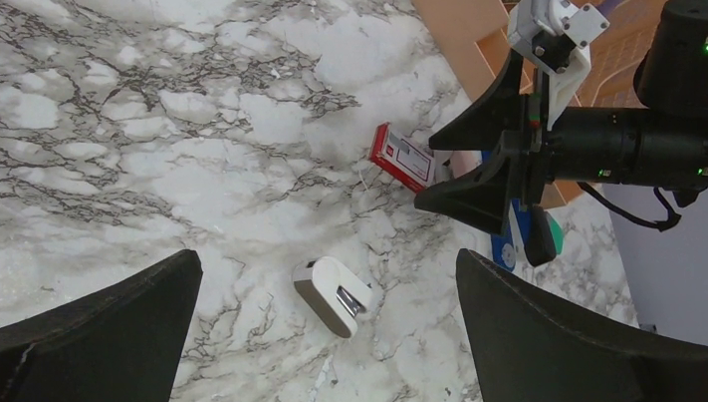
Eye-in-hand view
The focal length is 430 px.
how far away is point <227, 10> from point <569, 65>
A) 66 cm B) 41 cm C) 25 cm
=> C
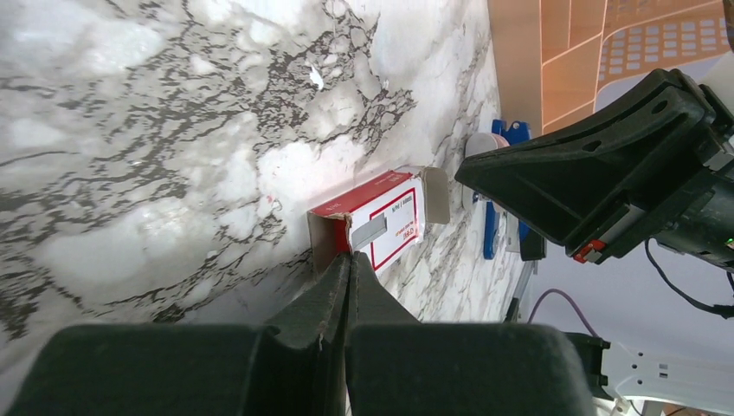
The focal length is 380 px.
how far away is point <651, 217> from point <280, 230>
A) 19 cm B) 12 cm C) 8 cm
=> A
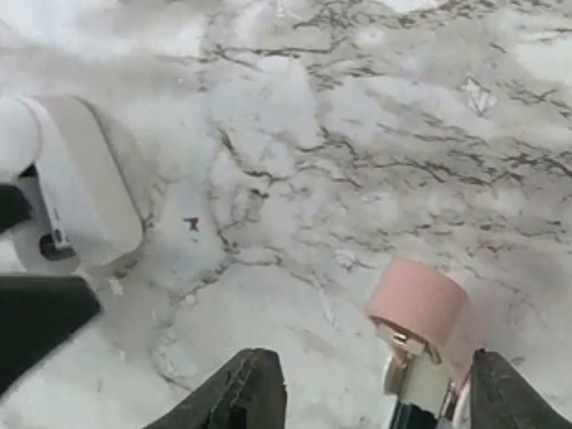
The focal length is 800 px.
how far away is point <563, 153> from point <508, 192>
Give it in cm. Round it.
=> 2 cm
